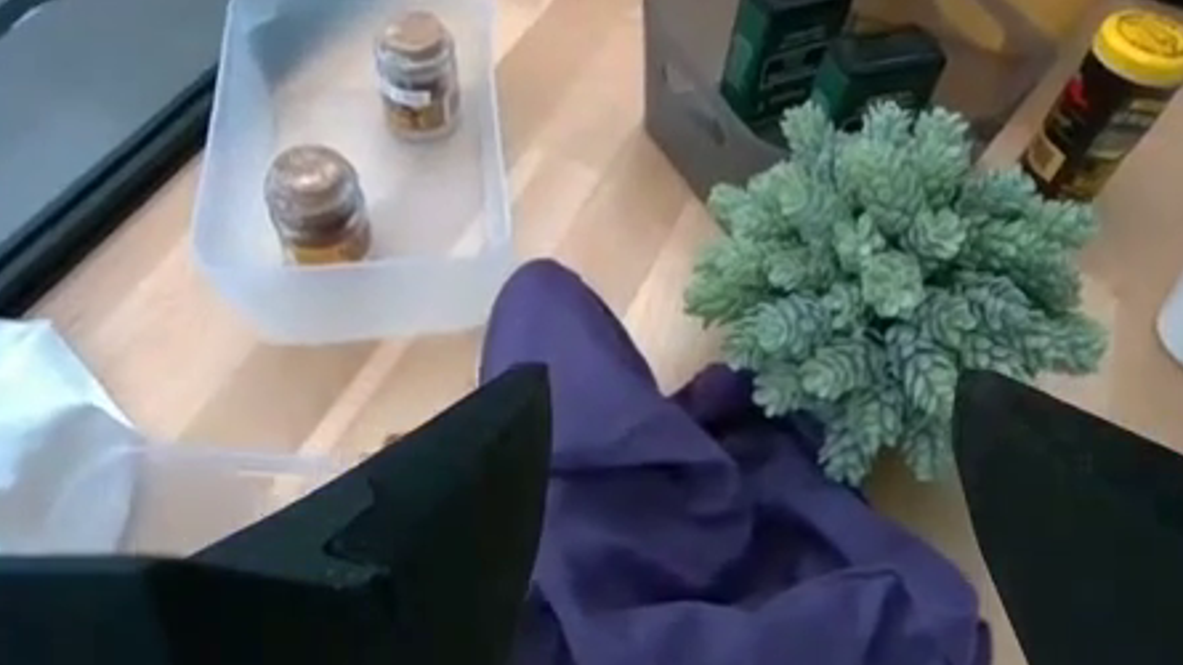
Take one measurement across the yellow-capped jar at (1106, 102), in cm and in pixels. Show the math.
Real size ≈ 4.7 cm
Edges: (1075, 77), (1145, 134)
Apparent size = √((1145 - 1075)² + (134 - 77)²) = 90 px
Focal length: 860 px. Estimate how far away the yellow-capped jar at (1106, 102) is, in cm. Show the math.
Depth = focal length × real size / apparent size = 860 × 4.7 / 90 = 44.9 cm
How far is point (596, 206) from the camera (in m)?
0.460
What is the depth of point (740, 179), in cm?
42.0
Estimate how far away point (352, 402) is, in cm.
37.3
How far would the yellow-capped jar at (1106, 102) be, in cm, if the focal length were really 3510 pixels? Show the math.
Depth = focal length × real size / apparent size = 3510 × 4.7 / 90 = 183.3 cm
